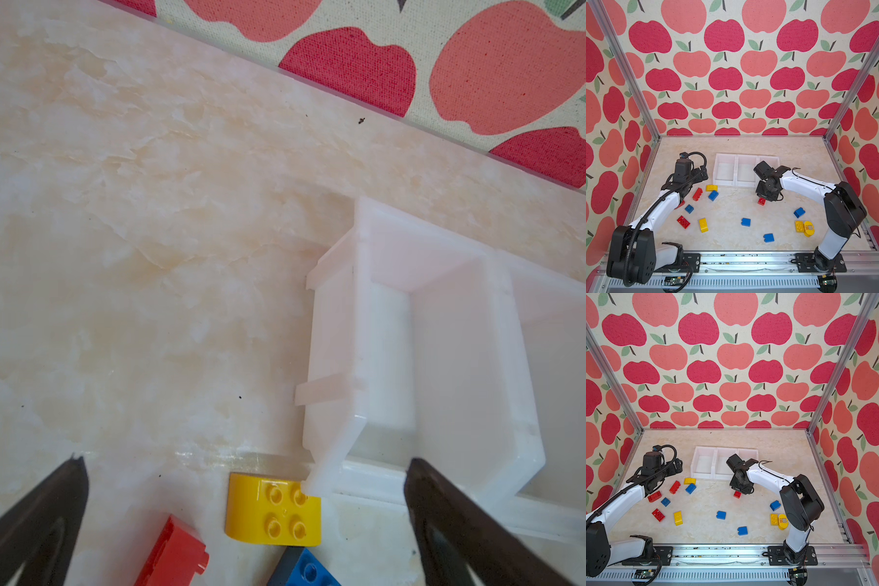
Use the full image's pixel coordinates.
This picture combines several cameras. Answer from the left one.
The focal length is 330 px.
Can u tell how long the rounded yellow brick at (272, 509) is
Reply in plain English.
Somewhere around 2 inches.
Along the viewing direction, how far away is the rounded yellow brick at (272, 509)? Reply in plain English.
Maybe 8 inches.
